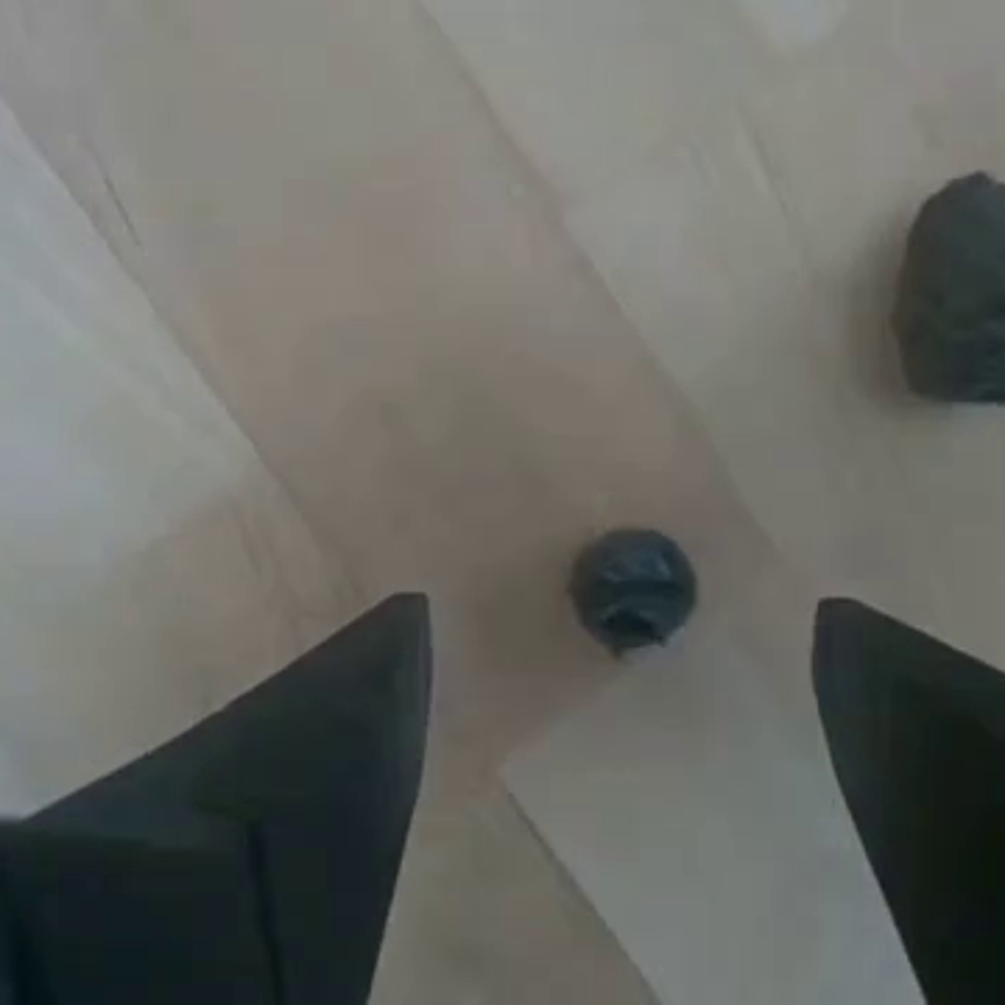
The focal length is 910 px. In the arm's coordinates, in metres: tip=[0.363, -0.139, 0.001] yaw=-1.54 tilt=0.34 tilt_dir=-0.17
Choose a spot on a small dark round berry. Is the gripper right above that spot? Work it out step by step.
Small dark round berry: pixel (637, 584)
Spot straight below the gripper: (637, 655)
Offset right in the image: about -0.002 m
Offset up in the image: about 0.009 m
Image right, in the arm's axes = (cos(yaw), sin(yaw)) = (cos(-1.54), sin(-1.54)) = (0.031, -1.000)
Image up, in the arm's axes = (-sin(yaw), cos(yaw)) = (1.000, 0.031)
Move = offset right * image right + offset up * image up = -0.002 * (0.031, -1.000) + 0.009 * (1.000, 0.031) = (0.009, 0.002) m
Goal = tip + move = (0.363, -0.139) + (0.009, 0.002) = (0.372, -0.137) m
Length of the move = sqrt(0.009^2 + 0.002^2) = 0.009 m
Lined up (within 0.02 m)? 0.009 < 0.02, so yes
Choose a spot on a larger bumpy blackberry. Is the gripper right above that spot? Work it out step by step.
Larger bumpy blackberry: pixel (1000, 288)
Spot straight below the gripper: (637, 655)
Offset right in the image: about 0.036 m
Offset up in the image: about 0.041 m
Image right, in the arm's axes = (cos(yaw), sin(yaw)) = (cos(-1.54), sin(-1.54)) = (0.031, -1.000)
Image up, in the arm's axes = (-sin(yaw), cos(yaw)) = (1.000, 0.031)
Move = offset right * image right + offset up * image up = 0.036 * (0.031, -1.000) + 0.041 * (1.000, 0.031) = (0.042, -0.035) m
Goal = tip + move = (0.363, -0.139) + (0.042, -0.035) = (0.405, -0.174) m
Length of the move = sqrt(0.042^2 + (-0.035)^2) = 0.055 m
Lined up (within 0.02 m)? 0.055 >= 0.02, so no
